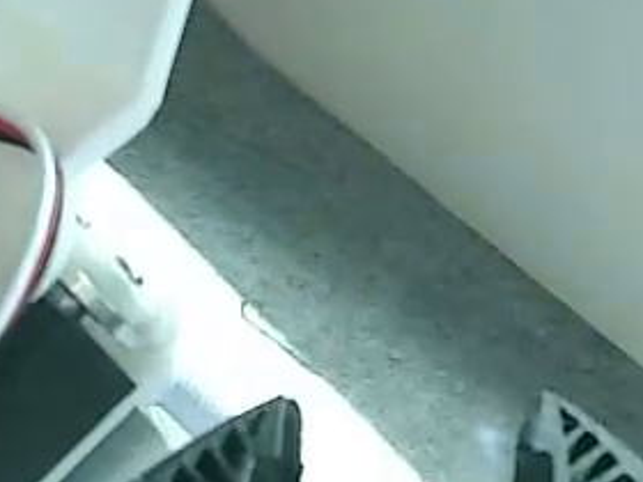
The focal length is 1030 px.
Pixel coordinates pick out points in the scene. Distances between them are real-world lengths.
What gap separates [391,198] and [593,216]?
0.122 metres

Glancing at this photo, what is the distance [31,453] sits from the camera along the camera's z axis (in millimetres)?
133

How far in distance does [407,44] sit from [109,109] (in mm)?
490

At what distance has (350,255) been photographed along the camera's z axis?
0.548 metres

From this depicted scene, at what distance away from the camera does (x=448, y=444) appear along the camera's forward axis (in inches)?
17.91

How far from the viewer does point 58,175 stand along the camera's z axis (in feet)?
0.390

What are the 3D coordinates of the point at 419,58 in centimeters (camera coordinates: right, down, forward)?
(5.7, -10.6, 59.7)

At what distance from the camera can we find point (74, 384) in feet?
0.437

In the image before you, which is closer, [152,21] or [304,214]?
[152,21]

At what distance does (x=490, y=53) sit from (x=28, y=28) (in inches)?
17.59

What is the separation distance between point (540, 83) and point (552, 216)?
0.072 metres

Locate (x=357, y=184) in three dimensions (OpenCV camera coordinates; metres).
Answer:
(0.021, -0.033, 0.603)

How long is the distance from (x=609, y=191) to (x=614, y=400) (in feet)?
0.346

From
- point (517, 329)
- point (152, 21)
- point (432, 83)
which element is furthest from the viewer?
point (432, 83)

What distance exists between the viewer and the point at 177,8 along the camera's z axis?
12.1 centimetres

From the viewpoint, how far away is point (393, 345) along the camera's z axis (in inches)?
19.67

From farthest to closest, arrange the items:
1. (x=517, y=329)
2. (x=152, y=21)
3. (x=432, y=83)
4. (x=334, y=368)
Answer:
(x=432, y=83), (x=517, y=329), (x=334, y=368), (x=152, y=21)

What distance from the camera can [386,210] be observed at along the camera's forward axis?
0.590m

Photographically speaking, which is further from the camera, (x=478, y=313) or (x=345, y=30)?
(x=345, y=30)

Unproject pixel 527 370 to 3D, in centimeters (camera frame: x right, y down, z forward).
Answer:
(10.2, 6.4, 50.8)

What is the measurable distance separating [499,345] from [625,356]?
0.072 metres

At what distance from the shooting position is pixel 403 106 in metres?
0.617

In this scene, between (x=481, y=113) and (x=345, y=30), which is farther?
(x=345, y=30)
